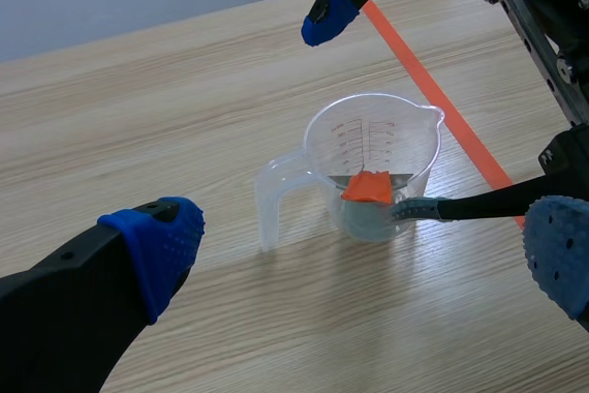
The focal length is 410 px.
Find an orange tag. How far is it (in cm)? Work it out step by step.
Position in the image: (368, 186)
Edge pixels: (348, 186), (391, 188)
Span in pixels = √((391 - 348)² + (188 - 186)²) = 43 px
Physical span ≈ 2.7 cm
Depth = focal length · physical span / span in pixels = 410 · 2.7 / 43 = 25.7 cm
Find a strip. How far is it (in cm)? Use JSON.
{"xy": [469, 142], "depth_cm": 38.3}
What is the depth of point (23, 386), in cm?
6.3
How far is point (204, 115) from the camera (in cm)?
43.6
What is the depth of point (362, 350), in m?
0.281
